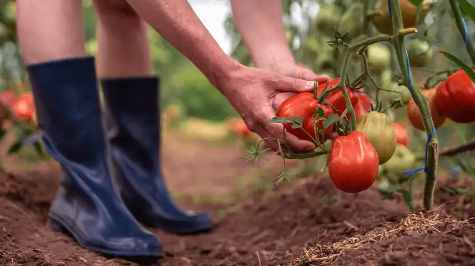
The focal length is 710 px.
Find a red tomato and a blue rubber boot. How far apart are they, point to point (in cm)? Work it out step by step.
Red tomato: pixel (353, 163), depth ≈ 92.7 cm
Blue rubber boot: pixel (84, 162), depth ≈ 117.1 cm
Gap across the image ≈ 40.2 cm
Depth gap = 117.1 - 92.7 = 24.4 cm
Total distance = √(gap across the image² + depth gap²) = √(40.2² + 24.4²) = 47.0 cm
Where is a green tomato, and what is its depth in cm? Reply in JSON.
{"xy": [378, 133], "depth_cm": 97.2}
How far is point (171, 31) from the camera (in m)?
1.063
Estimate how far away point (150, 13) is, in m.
1.061
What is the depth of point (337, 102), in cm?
100.3
